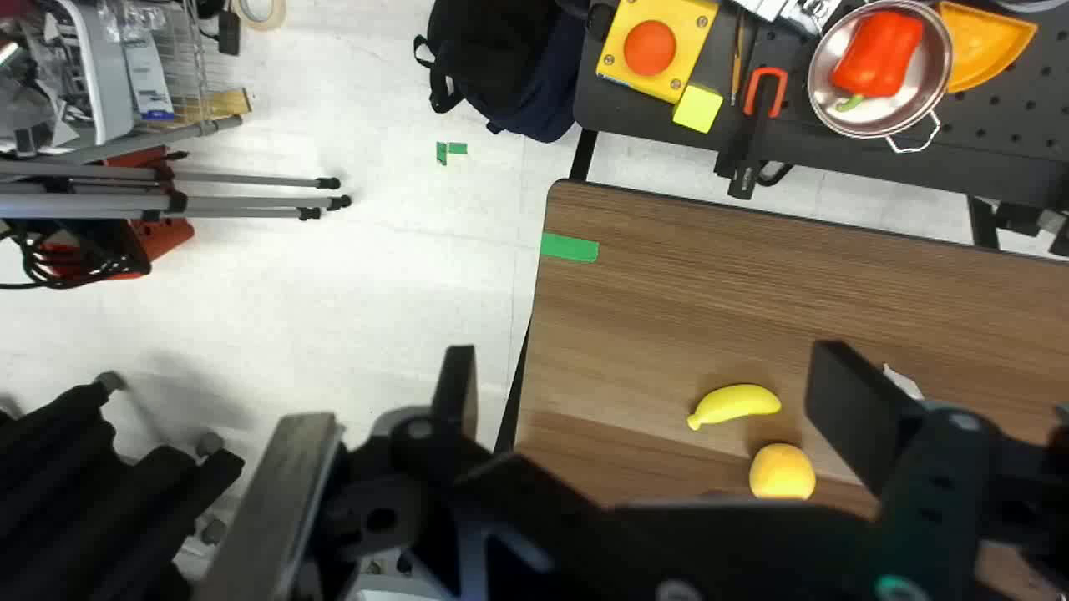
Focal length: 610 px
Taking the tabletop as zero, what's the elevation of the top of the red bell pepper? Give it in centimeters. about 4.3cm
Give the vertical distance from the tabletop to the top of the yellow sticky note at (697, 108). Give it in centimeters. about 1.8cm
